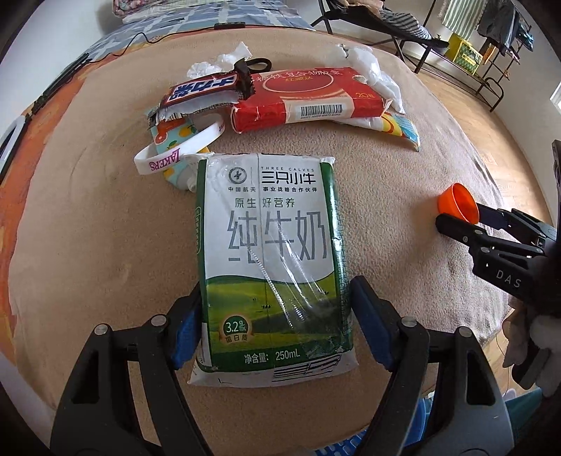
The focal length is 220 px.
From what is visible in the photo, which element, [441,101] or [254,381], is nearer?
[254,381]

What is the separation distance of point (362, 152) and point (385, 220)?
64mm

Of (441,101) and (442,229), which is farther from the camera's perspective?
(441,101)

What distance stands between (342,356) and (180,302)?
0.080 metres

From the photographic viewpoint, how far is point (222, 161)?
10.3 centimetres

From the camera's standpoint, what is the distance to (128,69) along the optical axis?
203 mm

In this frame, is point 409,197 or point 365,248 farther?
point 409,197

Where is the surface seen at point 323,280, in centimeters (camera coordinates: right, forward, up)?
(1.9, 9.6, -2.7)

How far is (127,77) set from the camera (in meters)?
0.193

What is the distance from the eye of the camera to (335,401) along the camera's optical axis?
0.316 ft

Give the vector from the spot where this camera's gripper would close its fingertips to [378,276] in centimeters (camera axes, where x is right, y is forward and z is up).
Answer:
(6.5, 0.0, -0.2)

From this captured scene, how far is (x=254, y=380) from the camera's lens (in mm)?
83

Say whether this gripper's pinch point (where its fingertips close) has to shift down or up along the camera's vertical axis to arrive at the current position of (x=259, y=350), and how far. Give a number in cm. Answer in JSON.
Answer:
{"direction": "down", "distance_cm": 2.1}

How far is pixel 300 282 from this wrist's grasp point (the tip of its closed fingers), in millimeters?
38

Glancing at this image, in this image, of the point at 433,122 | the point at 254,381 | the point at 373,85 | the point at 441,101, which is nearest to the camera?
the point at 254,381

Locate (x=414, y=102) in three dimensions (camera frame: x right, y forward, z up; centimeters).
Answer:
(20.4, 24.6, 18.1)

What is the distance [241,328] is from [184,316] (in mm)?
25

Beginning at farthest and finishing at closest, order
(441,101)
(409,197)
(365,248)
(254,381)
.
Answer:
(441,101) → (409,197) → (365,248) → (254,381)

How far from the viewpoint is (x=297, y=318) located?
8.9 centimetres

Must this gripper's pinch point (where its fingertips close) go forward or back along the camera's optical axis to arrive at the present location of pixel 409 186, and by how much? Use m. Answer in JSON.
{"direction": "forward", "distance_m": 0.036}

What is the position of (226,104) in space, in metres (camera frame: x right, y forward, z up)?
(-0.038, 0.130, 0.081)

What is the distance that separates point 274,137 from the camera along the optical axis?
16.5cm

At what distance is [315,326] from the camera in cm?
8.9

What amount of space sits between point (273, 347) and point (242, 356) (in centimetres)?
1.5

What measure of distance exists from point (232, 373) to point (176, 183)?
0.117 meters

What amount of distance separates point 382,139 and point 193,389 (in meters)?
0.252

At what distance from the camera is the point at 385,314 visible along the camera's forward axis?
0.245 feet
